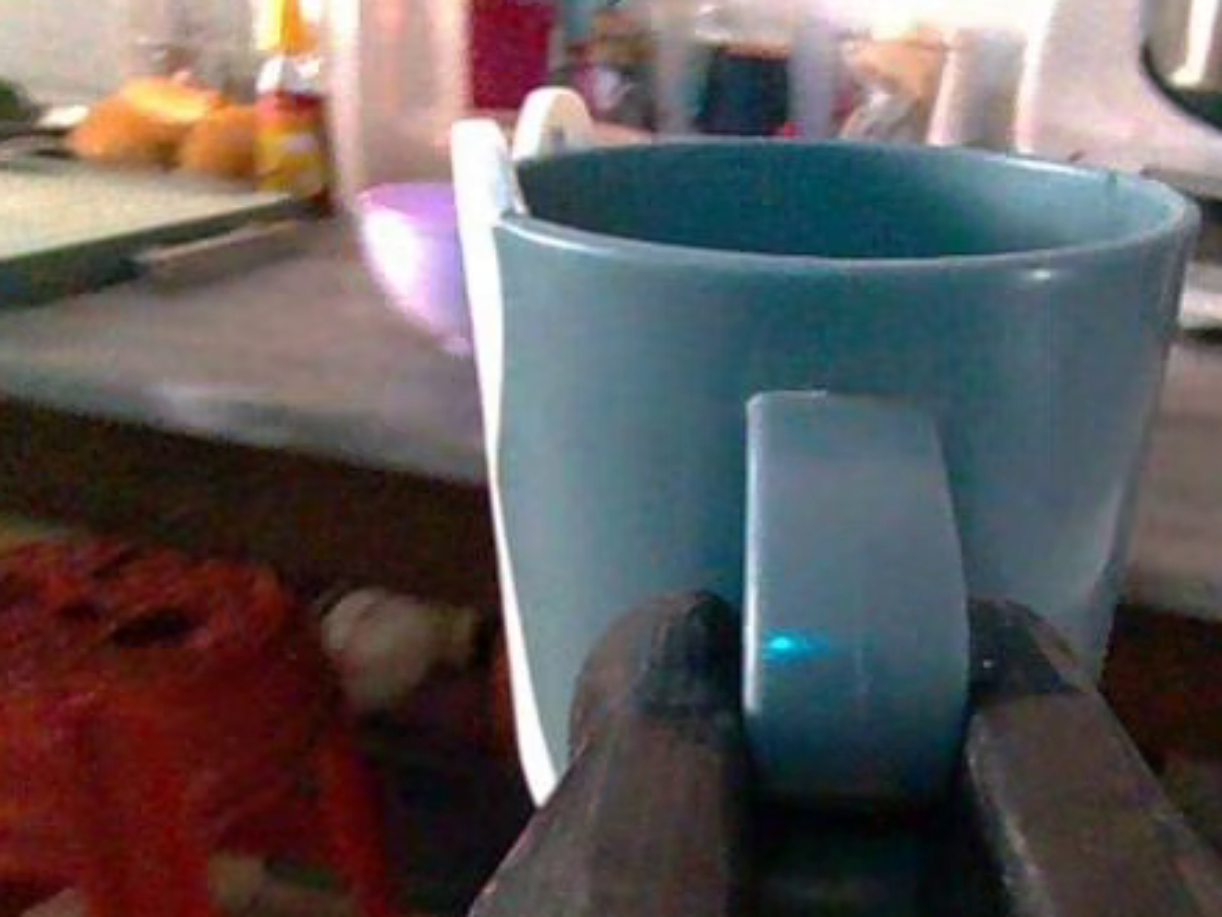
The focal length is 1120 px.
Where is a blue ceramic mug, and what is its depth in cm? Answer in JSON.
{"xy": [976, 292], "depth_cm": 9.7}
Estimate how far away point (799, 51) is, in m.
0.950
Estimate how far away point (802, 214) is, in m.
0.173
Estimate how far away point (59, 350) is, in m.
0.479
